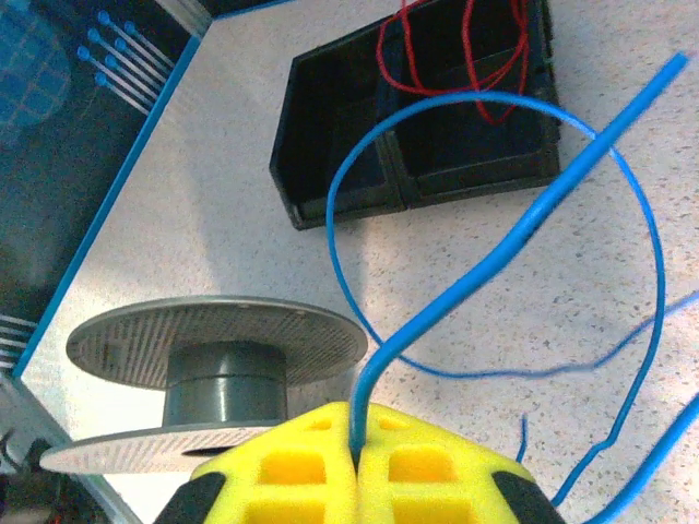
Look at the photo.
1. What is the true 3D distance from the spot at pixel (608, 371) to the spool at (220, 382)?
238 mm
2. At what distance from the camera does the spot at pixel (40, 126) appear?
678 mm
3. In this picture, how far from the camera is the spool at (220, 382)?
236 mm
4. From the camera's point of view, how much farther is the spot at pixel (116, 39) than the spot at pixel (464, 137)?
350 mm
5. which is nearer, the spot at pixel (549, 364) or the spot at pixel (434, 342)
the spot at pixel (549, 364)
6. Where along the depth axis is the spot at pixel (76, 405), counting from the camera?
558 mm
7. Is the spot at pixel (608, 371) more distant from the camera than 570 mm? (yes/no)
no
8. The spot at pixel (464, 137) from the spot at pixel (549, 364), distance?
212 mm
